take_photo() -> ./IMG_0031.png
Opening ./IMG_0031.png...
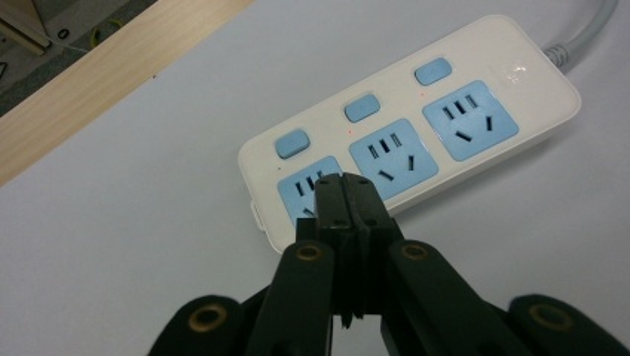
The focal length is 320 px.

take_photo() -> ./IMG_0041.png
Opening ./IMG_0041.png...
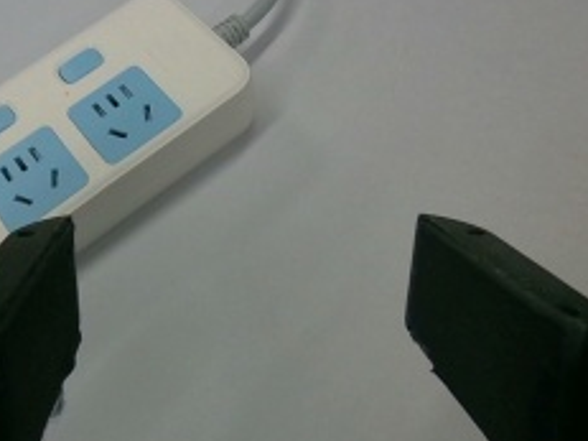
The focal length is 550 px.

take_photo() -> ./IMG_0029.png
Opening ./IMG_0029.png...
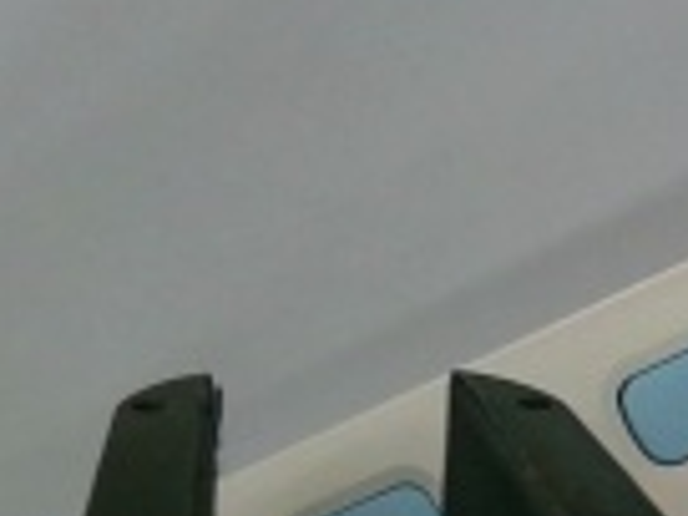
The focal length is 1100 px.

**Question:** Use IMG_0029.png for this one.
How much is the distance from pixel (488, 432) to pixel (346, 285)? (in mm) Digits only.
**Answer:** 80

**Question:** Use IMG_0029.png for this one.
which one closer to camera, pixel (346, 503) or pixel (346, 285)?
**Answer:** pixel (346, 503)

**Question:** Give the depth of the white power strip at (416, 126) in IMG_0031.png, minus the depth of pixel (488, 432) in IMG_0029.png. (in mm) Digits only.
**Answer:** 71

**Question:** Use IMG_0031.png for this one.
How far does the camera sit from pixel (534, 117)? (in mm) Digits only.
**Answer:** 152

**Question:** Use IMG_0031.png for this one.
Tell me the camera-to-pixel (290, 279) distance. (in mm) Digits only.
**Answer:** 64

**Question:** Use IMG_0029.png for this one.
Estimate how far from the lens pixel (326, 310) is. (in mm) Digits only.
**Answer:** 170

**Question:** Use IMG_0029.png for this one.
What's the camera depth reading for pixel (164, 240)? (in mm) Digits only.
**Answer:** 178

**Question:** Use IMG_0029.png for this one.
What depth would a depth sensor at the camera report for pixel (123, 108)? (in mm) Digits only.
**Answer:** 187

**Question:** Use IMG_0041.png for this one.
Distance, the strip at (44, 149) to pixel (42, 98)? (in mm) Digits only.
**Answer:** 25

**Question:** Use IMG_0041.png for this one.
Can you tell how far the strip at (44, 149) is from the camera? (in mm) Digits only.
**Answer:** 195

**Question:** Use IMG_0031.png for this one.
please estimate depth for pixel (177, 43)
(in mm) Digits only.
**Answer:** 288

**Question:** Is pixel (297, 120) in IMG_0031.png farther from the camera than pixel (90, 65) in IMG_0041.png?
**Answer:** Nope.

